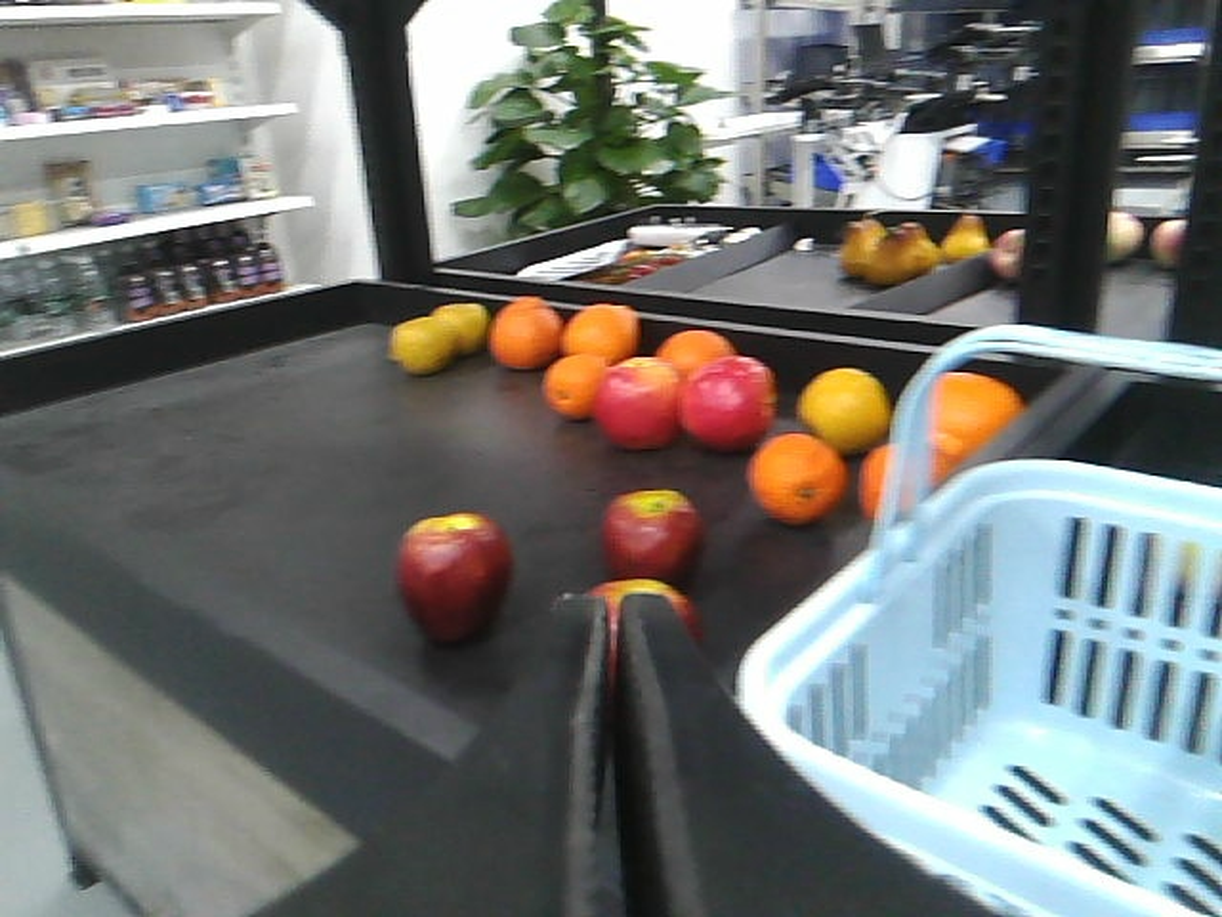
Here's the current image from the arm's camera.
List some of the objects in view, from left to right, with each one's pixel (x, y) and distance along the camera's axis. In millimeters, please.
yellow lemon: [428, 344], 1242 mm
yellow lemon: [470, 321], 1311 mm
orange fruit: [524, 337], 1211 mm
orange fruit: [571, 383], 1020 mm
orange fruit: [610, 331], 1139 mm
orange fruit: [688, 350], 1004 mm
orange fruit: [797, 478], 731 mm
yellow lemon: [848, 407], 852 mm
orange fruit: [969, 407], 789 mm
yellow pear: [969, 237], 1546 mm
white plastic basket: [1016, 684], 503 mm

